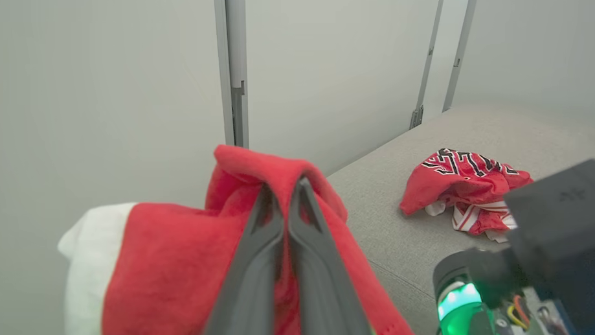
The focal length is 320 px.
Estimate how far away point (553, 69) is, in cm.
109.9
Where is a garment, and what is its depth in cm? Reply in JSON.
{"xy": [464, 181], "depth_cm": 43.8}
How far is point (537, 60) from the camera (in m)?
1.128
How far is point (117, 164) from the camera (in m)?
0.572
